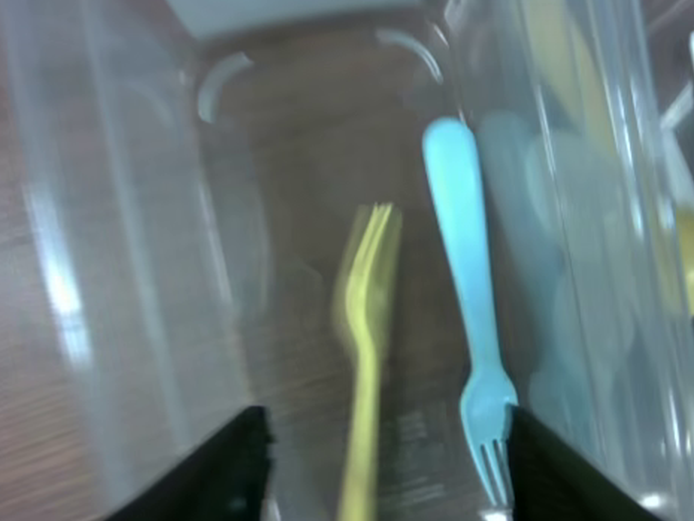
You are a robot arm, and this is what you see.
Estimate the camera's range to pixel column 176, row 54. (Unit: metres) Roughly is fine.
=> 0.20 m.
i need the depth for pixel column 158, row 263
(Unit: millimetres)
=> 209 mm.
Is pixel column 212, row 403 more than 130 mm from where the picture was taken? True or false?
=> True.
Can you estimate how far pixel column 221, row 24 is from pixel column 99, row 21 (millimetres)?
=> 50 mm.
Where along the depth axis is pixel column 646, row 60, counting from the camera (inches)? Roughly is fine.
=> 8 in.
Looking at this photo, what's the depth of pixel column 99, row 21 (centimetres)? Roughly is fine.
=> 21 cm.
